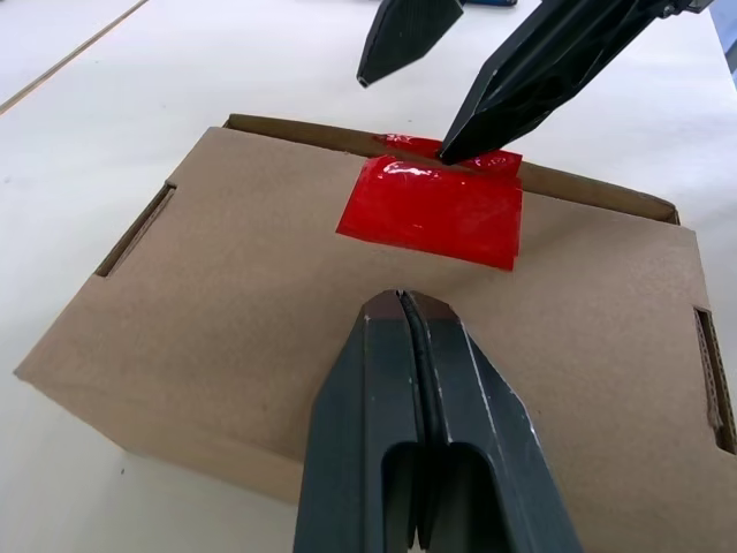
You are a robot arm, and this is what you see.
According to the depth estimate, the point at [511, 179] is 4.9 in from the camera.
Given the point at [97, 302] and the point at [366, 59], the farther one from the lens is the point at [366, 59].
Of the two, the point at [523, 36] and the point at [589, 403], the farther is the point at [523, 36].
